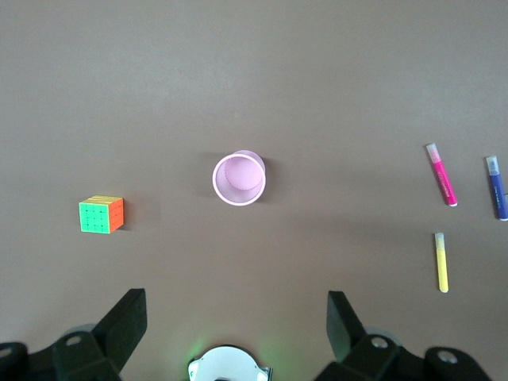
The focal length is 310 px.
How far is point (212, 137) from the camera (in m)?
0.601
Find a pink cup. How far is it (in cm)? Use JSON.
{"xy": [239, 178], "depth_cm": 61.0}
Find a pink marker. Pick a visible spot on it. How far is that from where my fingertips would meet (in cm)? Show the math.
Where the fingertips would meet: pixel (236, 310), depth ~ 16.4 cm
Pink marker: pixel (442, 175), depth ~ 58.2 cm
Forward = object depth - fingertip depth = 58.2 - 16.4 = 41.8 cm
Right of the fingertips ~ 36.6 cm
Down from the fingertips ~ -9.7 cm
Distance = sqrt(forward**2 + right**2 + down**2) = sqrt(41.8**2 + 36.6**2 + (-9.7)**2) = 56.4 cm
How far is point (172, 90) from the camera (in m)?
0.585
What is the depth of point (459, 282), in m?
0.638
